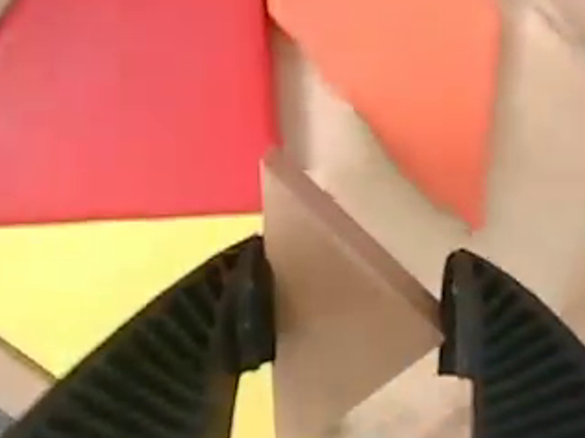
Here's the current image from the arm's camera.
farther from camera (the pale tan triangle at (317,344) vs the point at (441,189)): The point at (441,189)
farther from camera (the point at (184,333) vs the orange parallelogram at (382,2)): The orange parallelogram at (382,2)
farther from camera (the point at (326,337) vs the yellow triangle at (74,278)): The yellow triangle at (74,278)
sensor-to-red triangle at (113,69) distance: 5.3 inches
